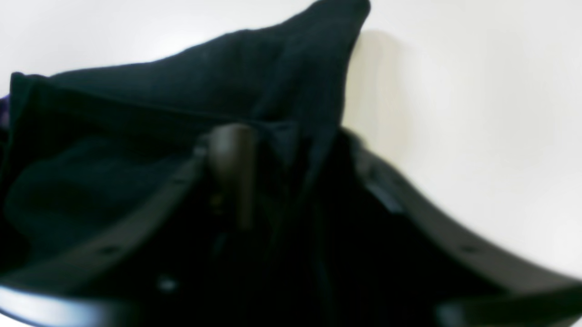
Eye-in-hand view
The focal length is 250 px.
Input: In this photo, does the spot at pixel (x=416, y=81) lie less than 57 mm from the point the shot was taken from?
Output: no
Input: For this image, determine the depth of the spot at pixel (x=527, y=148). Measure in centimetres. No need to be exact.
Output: approx. 9 cm
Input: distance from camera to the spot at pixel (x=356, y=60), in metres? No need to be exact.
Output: approx. 0.11 m
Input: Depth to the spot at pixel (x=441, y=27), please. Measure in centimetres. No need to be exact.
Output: approx. 11 cm
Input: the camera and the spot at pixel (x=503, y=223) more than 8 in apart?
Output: no
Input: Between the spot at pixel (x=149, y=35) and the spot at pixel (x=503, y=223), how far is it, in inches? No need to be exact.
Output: approx. 8 in
